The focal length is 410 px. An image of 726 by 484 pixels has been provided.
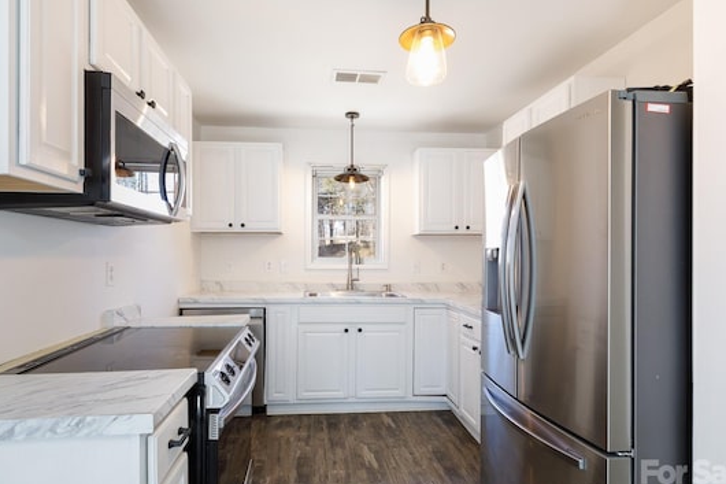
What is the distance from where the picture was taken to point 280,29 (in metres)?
2.17

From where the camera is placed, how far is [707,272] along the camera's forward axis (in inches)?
47.7

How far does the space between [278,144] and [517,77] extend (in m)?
1.91

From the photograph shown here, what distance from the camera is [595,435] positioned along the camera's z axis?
1316 millimetres

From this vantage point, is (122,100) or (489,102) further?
(489,102)

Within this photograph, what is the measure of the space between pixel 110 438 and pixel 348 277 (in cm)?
301

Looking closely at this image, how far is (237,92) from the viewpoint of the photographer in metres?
2.99

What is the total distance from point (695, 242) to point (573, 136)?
0.47 m

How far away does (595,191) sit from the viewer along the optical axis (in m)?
1.34

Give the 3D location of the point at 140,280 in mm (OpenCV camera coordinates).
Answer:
(-1306, 225, 2351)

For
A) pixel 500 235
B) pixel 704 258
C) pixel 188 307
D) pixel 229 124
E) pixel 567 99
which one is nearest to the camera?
pixel 704 258

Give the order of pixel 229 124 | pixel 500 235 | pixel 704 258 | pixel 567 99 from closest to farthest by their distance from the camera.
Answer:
pixel 704 258 < pixel 500 235 < pixel 567 99 < pixel 229 124

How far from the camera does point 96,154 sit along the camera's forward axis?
125 cm

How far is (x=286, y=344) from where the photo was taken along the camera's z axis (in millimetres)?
3158

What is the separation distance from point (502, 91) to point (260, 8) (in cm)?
183

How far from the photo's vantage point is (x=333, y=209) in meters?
4.00

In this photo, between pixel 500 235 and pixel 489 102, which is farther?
pixel 489 102

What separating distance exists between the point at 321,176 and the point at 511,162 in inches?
96.4

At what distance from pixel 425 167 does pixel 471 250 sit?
0.95 m

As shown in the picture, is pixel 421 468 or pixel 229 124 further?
pixel 229 124

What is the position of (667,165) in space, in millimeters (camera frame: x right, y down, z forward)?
(925, -233, 1307)

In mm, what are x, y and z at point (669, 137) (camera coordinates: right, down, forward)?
(930, -317, 1310)

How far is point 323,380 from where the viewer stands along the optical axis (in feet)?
10.5
